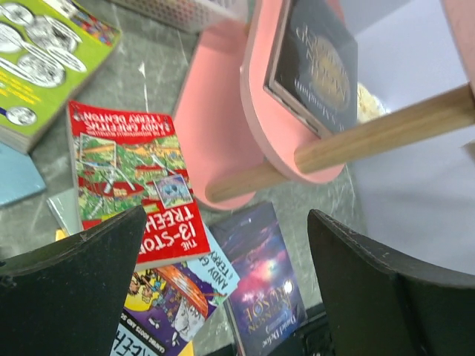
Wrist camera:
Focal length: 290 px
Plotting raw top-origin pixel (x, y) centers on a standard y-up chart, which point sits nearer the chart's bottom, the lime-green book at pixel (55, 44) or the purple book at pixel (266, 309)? The lime-green book
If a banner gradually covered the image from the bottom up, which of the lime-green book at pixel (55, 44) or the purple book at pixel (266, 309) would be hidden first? The purple book
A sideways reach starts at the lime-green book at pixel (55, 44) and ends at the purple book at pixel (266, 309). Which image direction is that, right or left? Right
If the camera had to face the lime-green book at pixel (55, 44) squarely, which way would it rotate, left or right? Left
